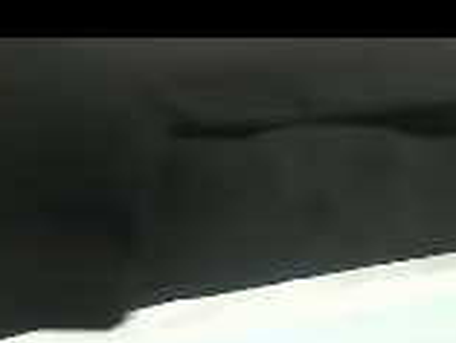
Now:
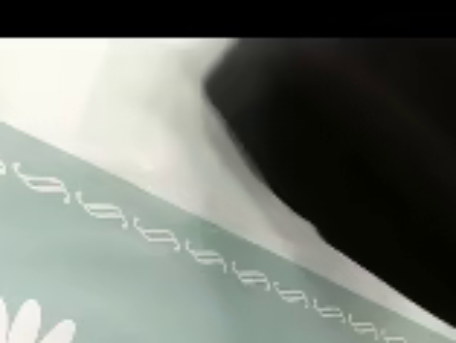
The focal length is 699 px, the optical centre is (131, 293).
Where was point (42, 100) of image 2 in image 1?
out of view
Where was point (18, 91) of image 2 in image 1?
out of view
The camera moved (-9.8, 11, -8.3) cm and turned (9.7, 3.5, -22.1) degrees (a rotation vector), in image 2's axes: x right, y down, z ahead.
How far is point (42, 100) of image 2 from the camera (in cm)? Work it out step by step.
In image 1: out of view, so can't triangulate
Estimated depth ≈ 32.0 cm
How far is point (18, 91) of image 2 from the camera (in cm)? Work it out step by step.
In image 1: out of view, so can't triangulate
Estimated depth ≈ 31.3 cm
